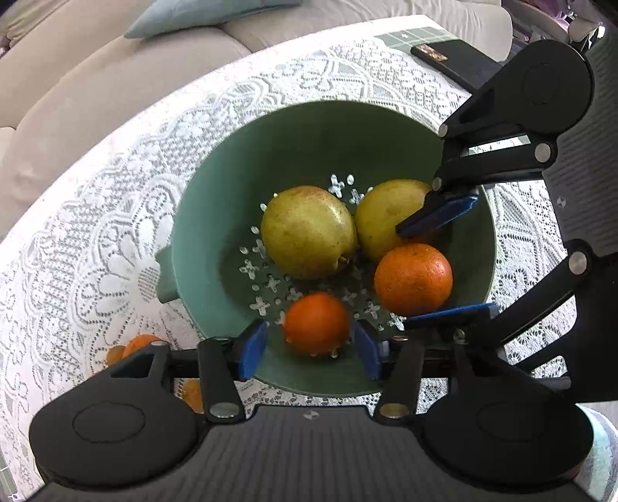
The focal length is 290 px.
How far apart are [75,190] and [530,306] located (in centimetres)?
46.9

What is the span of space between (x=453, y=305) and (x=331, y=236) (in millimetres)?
85

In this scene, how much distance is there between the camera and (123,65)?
40.6cm

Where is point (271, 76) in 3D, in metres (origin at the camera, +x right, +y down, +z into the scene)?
(-0.053, -0.248, 0.335)

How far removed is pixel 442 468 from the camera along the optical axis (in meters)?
0.036

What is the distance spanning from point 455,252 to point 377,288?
6.1 cm

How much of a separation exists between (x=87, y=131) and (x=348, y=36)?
18.56 inches

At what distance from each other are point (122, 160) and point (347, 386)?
36.5 cm

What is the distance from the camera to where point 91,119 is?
356 millimetres

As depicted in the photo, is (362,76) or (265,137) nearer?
(265,137)

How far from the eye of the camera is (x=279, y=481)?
36 millimetres

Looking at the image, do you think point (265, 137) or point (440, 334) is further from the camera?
point (265, 137)

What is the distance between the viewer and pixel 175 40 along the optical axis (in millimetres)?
424

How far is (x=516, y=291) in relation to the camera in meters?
0.205

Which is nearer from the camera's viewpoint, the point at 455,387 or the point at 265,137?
the point at 455,387

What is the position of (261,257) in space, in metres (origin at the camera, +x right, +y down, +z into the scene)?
(-0.039, 0.000, 0.231)

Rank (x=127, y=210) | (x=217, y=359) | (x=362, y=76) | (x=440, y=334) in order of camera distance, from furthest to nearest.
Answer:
(x=362, y=76) → (x=127, y=210) → (x=440, y=334) → (x=217, y=359)

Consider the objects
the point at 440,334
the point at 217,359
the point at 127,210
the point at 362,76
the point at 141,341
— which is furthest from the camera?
the point at 362,76

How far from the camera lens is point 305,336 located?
14.1 centimetres

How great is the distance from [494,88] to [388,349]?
0.119 meters

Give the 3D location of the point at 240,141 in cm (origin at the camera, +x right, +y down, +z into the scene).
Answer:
(-4.9, -8.1, 18.7)

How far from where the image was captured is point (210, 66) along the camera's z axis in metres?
0.385

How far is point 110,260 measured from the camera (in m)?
0.247
